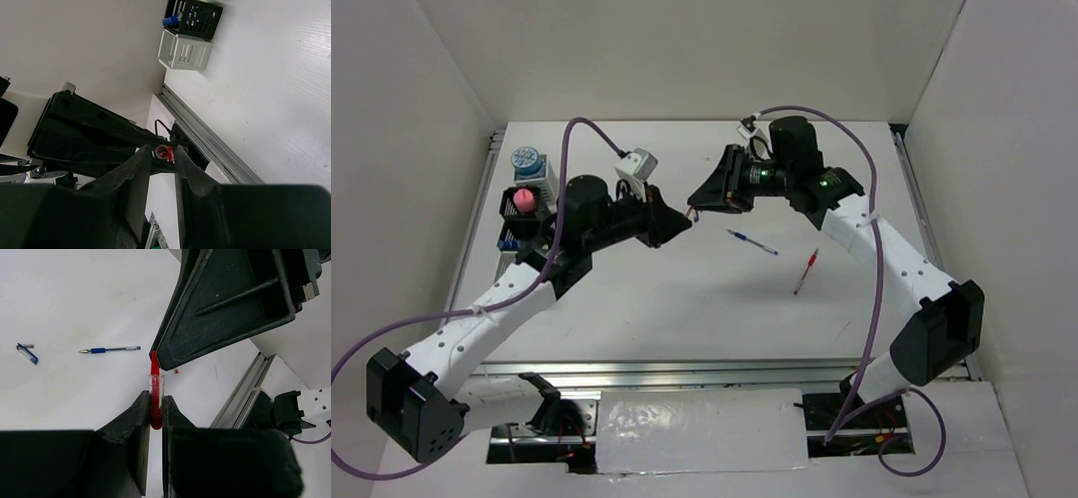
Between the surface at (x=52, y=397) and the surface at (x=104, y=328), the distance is 190 mm.
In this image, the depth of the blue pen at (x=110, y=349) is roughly 449 mm.
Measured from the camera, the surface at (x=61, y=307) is 440 mm away.
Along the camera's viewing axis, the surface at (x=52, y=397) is 366 mm out.
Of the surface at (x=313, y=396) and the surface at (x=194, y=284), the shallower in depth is the surface at (x=194, y=284).
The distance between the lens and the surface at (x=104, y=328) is 466 mm.
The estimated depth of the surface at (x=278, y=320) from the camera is 112 mm.
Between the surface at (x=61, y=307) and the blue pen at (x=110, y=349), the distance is 139 mm.
